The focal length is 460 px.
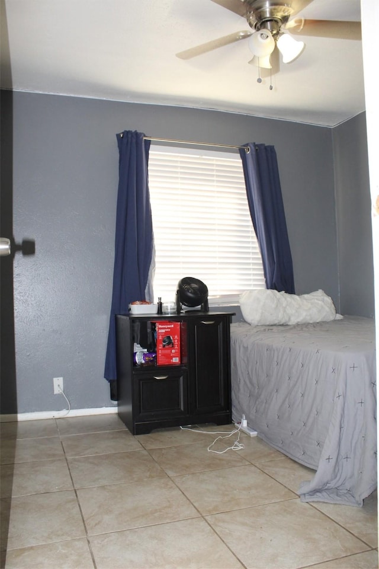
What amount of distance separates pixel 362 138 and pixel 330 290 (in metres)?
1.45

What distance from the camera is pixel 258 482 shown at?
2229 mm

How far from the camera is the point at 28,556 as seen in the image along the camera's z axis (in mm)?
1631

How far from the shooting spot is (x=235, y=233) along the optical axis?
4156 millimetres

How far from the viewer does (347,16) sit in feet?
9.48

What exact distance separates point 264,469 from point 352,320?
1.80 metres

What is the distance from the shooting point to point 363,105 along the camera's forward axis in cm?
411

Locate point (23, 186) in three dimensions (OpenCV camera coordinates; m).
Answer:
(-1.28, -0.75, 3.54)

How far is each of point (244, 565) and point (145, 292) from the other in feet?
7.98

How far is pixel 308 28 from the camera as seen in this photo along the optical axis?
260 centimetres

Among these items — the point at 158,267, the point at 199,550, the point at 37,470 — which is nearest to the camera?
the point at 199,550

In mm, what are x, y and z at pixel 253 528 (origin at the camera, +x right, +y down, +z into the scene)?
(250, 957, 1797)

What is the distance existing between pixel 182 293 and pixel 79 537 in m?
1.98

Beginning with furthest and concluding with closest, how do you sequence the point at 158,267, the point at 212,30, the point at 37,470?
1. the point at 158,267
2. the point at 212,30
3. the point at 37,470

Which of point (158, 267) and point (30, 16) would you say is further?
point (158, 267)

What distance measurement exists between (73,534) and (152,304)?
1.86 metres

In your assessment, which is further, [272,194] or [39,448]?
[272,194]

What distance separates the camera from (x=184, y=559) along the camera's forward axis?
1.60 m

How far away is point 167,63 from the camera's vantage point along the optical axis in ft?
10.7

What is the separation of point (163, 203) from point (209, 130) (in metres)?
0.82

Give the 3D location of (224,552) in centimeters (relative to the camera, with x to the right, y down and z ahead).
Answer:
(12, 96, 163)

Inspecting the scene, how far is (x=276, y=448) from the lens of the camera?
2.69 metres

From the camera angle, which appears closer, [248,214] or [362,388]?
[362,388]
